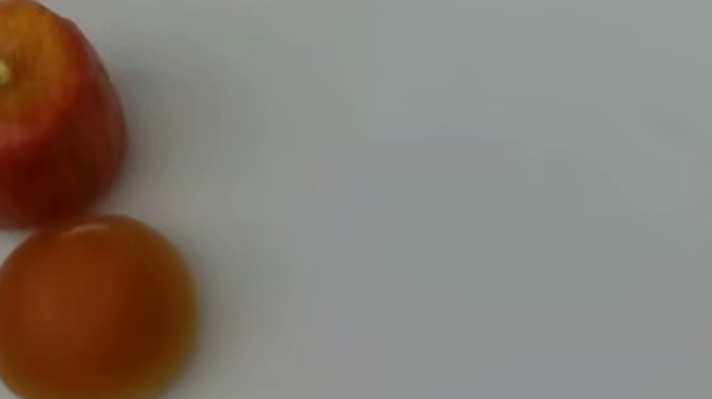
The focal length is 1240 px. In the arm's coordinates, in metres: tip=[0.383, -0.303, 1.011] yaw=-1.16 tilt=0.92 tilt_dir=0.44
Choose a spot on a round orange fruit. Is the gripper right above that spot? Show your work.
Round orange fruit: pixel (92, 302)
Going straight down, the gripper lands: below the picture
Gap right in the picture ≈ -0.098 m
Gap up in the picture ≈ 0.093 m
Picture right, in the arm's axes = (cos(yaw), sin(yaw)) = (cos(-1.16), sin(-1.16)) = (0.399, -0.917)
Picture up, in the arm's axes = (-sin(yaw), cos(yaw)) = (0.917, 0.399)
Move = gap right × picture right + gap up × picture up = -0.098 × (0.399, -0.917) + 0.093 × (0.917, 0.399) = (0.046, 0.127) m
New position = tip + move = (0.383, -0.303) + (0.046, 0.127) = (0.429, -0.176) m
Length of the move = √(0.046² + 0.127²) = 0.135 m
Lined up (within 0.02 m)? 0.135 ≥ 0.02, so no
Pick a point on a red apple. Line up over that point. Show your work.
Red apple: pixel (5, 100)
Going straight down, the gripper lands: below the picture
Gap right in the picture ≈ -0.130 m
Gap up in the picture ≈ 0.157 m
Picture right, in the arm's axes = (cos(yaw), sin(yaw)) = (cos(-1.16), sin(-1.16)) = (0.399, -0.917)
Picture up, in the arm's axes = (-sin(yaw), cos(yaw)) = (0.917, 0.399)
Move = gap right × picture right + gap up × picture up = -0.130 × (0.399, -0.917) + 0.157 × (0.917, 0.399) = (0.092, 0.182) m
New position = tip + move = (0.383, -0.303) + (0.092, 0.182) = (0.475, -0.121) m
Length of the move = √(0.092² + 0.182²) = 0.204 m
Lined up before moving (within 0.02 m)? 0.204 ≥ 0.02, so no
